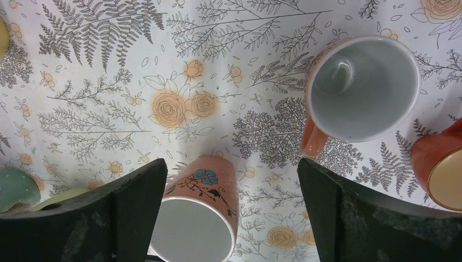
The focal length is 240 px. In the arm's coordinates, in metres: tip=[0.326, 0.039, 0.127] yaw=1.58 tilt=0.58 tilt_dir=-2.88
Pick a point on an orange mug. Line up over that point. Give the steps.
Orange mug: pixel (437, 148)
Going straight down, the gripper lands at: (250, 117)
Offset right in the picture ≈ 0.167 m
Offset up in the picture ≈ -0.013 m
Picture right, in the arm's axes = (cos(yaw), sin(yaw)) = (cos(1.58), sin(1.58)) = (-0.009, 1.000)
Picture up, in the arm's axes = (-sin(yaw), cos(yaw)) = (-1.000, -0.009)
Move = offset right × picture right + offset up × picture up = 0.167 × (-0.009, 1.000) + (-0.013) × (-1.000, -0.009) = (0.011, 0.167) m
Target = tip + move = (0.326, 0.039) + (0.011, 0.167) = (0.337, 0.206) m
Length of the move = √(0.011² + 0.167²) = 0.167 m
Lined up before the move (within 0.02 m)? 0.167 ≥ 0.02, so no
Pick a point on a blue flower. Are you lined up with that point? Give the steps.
Blue flower: pixel (204, 174)
Going straight down, the gripper lands at: (250, 117)
Offset right in the picture ≈ -0.035 m
Offset up in the picture ≈ -0.039 m
Picture right, in the arm's axes = (cos(yaw), sin(yaw)) = (cos(1.58), sin(1.58)) = (-0.009, 1.000)
Picture up, in the arm's axes = (-sin(yaw), cos(yaw)) = (-1.000, -0.009)
Move = offset right × picture right + offset up × picture up = -0.035 × (-0.009, 1.000) + (-0.039) × (-1.000, -0.009) = (0.039, -0.035) m
Target = tip + move = (0.326, 0.039) + (0.039, -0.035) = (0.365, 0.004) m
Length of the move = √(0.039² + (-0.035)²) = 0.052 m
Lined up (within 0.02 m)? 0.052 ≥ 0.02, so no
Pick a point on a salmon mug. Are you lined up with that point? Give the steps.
Salmon mug: pixel (363, 83)
Going straight down, the gripper lands at: (250, 117)
Offset right in the picture ≈ 0.102 m
Offset up in the picture ≈ 0.041 m
Picture right, in the arm's axes = (cos(yaw), sin(yaw)) = (cos(1.58), sin(1.58)) = (-0.009, 1.000)
Picture up, in the arm's axes = (-sin(yaw), cos(yaw)) = (-1.000, -0.009)
Move = offset right × picture right + offset up × picture up = 0.102 × (-0.009, 1.000) + 0.041 × (-1.000, -0.009) = (-0.042, 0.102) m
Target = tip + move = (0.326, 0.039) + (-0.042, 0.102) = (0.284, 0.141) m
Length of the move = √((-0.042)² + 0.102²) = 0.110 m
Lined up (within 0.02 m)? 0.110 ≥ 0.02, so no
